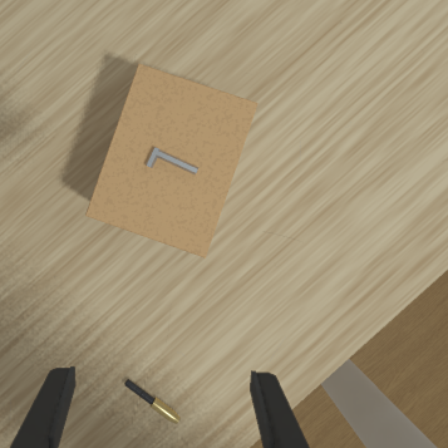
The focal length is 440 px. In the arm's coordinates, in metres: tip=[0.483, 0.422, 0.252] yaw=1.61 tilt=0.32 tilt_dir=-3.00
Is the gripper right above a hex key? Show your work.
Hex key: at (170, 160)
Where the gripper would land: (176, 242)
Gap right in the picture ≈ -0.005 m
Gap up in the picture ≈ 0.070 m
Picture right, in the arm's axes = (cos(yaw), sin(yaw)) = (cos(1.61), sin(1.61)) = (-0.039, 0.999)
Picture up, in the arm's axes = (-sin(yaw), cos(yaw)) = (-0.999, -0.039)
Move = gap right × picture right + gap up × picture up = -0.005 × (-0.039, 0.999) + 0.070 × (-0.999, -0.039) = (-0.070, -0.008) m
Target = tip + move = (0.483, 0.422) + (-0.070, -0.008) = (0.413, 0.414) m
Length of the move = √((-0.070)² + (-0.008)²) = 0.070 m
Lined up (within 0.02 m)? 0.070 ≥ 0.02, so no
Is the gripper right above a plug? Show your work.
Plug: at (153, 403)
Where the gripper would land: (176, 242)
Gap right in the picture ≈ -0.018 m
Gap up in the picture ≈ -0.141 m
Picture right, in the arm's axes = (cos(yaw), sin(yaw)) = (cos(1.61), sin(1.61)) = (-0.039, 0.999)
Picture up, in the arm's axes = (-sin(yaw), cos(yaw)) = (-0.999, -0.039)
Move = gap right × picture right + gap up × picture up = -0.018 × (-0.039, 0.999) + (-0.141) × (-0.999, -0.039) = (0.142, -0.012) m
Target = tip + move = (0.483, 0.422) + (0.142, -0.012) = (0.625, 0.410) m
Length of the move = √(0.142² + (-0.012)²) = 0.143 m
Lined up (within 0.02 m)? 0.143 ≥ 0.02, so no
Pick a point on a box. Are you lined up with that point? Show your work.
Box: at (167, 187)
Where the gripper would land: (176, 242)
Gap right in the picture ≈ -0.006 m
Gap up in the picture ≈ 0.050 m
Picture right, in the arm's axes = (cos(yaw), sin(yaw)) = (cos(1.61), sin(1.61)) = (-0.039, 0.999)
Picture up, in the arm's axes = (-sin(yaw), cos(yaw)) = (-0.999, -0.039)
Move = gap right × picture right + gap up × picture up = -0.006 × (-0.039, 0.999) + 0.050 × (-0.999, -0.039) = (-0.050, -0.008) m
Target = tip + move = (0.483, 0.422) + (-0.050, -0.008) = (0.433, 0.414) m
Length of the move = √((-0.050)² + (-0.008)²) = 0.051 m
Lined up (within 0.02 m)? 0.051 ≥ 0.02, so no
